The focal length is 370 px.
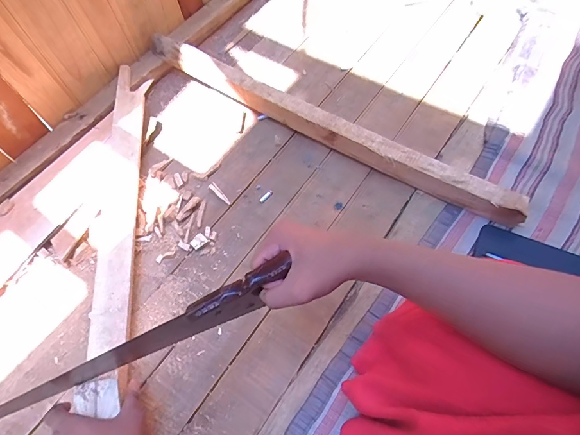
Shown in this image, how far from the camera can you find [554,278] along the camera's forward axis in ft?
1.150

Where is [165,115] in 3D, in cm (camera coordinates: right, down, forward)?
(-26.9, -22.0, 79.1)

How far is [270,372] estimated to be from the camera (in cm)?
53.8

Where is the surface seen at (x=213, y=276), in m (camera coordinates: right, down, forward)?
(-0.127, 0.099, 0.612)

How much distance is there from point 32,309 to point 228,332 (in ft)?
1.102

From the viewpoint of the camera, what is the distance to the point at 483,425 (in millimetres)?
327

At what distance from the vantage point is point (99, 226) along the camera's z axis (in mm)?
628

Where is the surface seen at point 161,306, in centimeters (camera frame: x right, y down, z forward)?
(-20.9, 14.4, 59.4)

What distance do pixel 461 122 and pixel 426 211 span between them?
224 millimetres

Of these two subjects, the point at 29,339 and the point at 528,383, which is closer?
the point at 528,383

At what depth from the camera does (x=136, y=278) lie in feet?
2.015

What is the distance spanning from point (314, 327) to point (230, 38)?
2.323ft

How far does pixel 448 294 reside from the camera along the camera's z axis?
0.360 metres

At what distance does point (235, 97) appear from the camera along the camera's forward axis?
0.769 m

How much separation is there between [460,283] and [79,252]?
1.973 feet

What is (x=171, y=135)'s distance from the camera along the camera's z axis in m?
0.763

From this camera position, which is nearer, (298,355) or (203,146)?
(298,355)

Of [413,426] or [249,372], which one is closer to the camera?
[413,426]

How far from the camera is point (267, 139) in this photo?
735 millimetres

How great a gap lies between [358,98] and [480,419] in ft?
2.046

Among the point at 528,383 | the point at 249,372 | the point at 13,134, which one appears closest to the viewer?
the point at 528,383

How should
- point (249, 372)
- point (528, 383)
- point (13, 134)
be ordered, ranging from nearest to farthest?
point (528, 383)
point (249, 372)
point (13, 134)

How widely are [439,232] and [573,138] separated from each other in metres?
0.326
